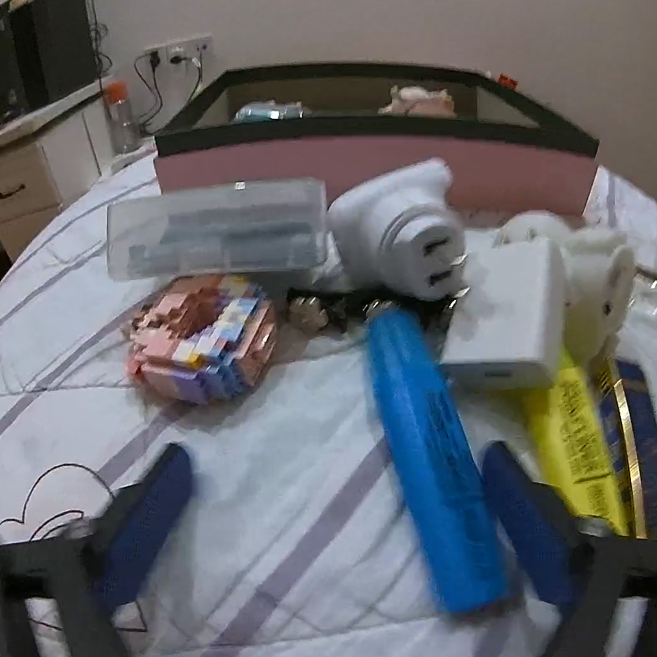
A gripper closing on the blue tube at (x=432, y=457) needs an opening of about 2.2 cm.
